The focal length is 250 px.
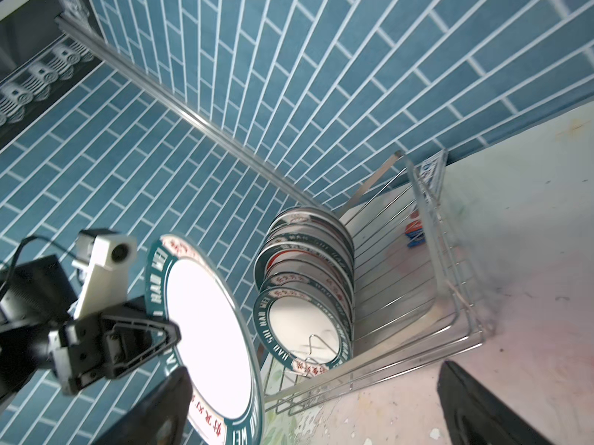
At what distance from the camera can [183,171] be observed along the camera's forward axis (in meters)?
0.805

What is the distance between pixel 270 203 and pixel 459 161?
0.586 metres

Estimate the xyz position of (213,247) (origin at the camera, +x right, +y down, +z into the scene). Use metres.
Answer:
(-0.255, 0.075, 0.793)

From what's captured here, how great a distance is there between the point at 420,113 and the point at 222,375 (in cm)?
48.8

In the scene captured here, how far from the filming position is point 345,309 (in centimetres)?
39.3

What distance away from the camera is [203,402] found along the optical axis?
0.228 m

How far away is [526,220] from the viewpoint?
0.284 metres

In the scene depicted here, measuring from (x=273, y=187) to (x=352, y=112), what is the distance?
0.434m

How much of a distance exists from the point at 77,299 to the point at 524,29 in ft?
1.992

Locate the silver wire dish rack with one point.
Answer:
[412, 300]

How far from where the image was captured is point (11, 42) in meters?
0.682

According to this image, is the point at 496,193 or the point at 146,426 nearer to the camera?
the point at 146,426

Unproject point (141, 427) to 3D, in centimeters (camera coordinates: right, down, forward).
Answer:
(-4.4, 5.4, 7.1)

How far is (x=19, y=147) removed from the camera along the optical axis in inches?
26.79

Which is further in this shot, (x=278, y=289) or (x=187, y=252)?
(x=278, y=289)

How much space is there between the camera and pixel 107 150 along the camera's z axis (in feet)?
2.449

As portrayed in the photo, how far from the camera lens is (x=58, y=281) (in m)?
0.282

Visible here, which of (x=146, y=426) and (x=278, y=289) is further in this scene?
(x=278, y=289)
